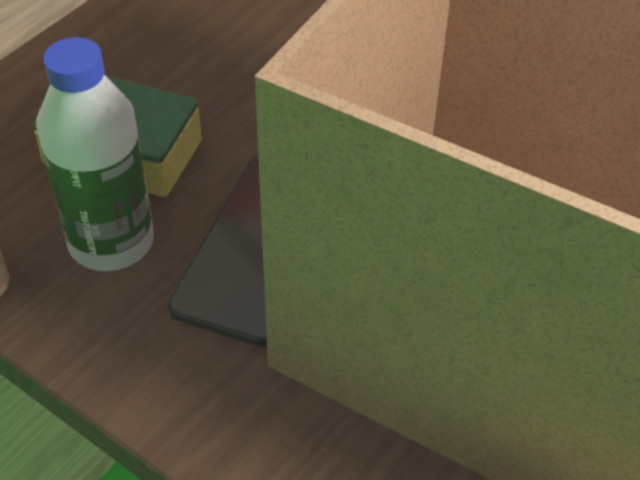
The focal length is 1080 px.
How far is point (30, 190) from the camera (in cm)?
71.2
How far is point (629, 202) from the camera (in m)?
0.66
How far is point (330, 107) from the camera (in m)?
0.45
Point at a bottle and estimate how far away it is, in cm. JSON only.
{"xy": [93, 159], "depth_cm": 59.5}
